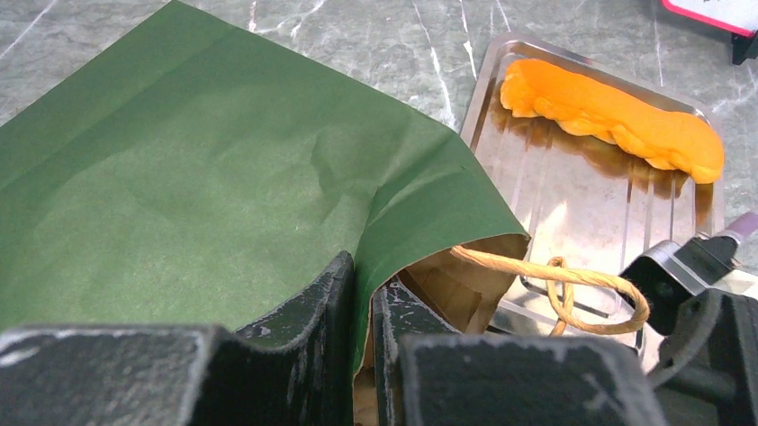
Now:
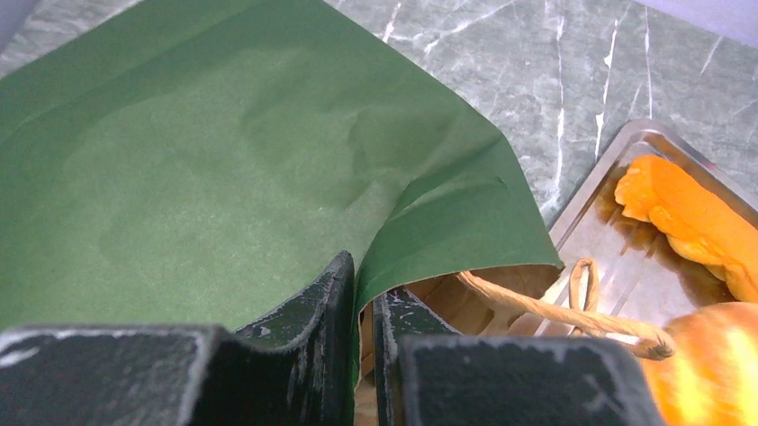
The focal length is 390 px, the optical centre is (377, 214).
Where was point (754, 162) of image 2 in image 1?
[607, 42]
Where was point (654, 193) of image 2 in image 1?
[530, 88]
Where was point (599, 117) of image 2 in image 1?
[466, 44]
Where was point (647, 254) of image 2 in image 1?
[548, 145]
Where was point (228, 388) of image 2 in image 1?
on the gripper
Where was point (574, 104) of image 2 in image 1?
[441, 40]
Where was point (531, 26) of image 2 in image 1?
out of view
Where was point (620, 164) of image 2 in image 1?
[498, 78]
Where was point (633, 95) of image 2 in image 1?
[489, 18]
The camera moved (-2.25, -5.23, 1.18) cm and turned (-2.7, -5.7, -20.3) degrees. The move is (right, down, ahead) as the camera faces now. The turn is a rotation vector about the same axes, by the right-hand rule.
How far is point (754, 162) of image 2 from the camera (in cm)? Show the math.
Match in image 1: (607, 42)
Lens distortion: small
Without the rotation = (607, 42) rotated by (2.7, 5.7, 20.3) degrees = (722, 113)
Shift in y = 113 - 162 = -49 px
Pixels from centre = 113 - 214 = -101 px
Depth = (focal length * move down - pixels from centre * move ahead) / shift = (390 * (-5.23) - (-101) * 1.18) / (-49) = (-2039.7 - (-119.18)) / (-49) = -1920.52 / (-49) = 39.2 cm
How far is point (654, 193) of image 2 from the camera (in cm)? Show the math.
Match in image 1: (530, 88)
Lens distortion: small
Without the rotation = (530, 88) rotated by (2.7, 5.7, 20.3) degrees = (619, 133)
Shift in y = 133 - 193 = -60 px
Pixels from centre = 133 - 214 = -81 px
Depth = (focal length * move down - pixels from centre * move ahead) / shift = (390 * (-5.23) - (-81) * 1.18) / (-60) = (-2039.7 - (-95.58)) / (-60) = -1944.12 / (-60) = 32.4 cm
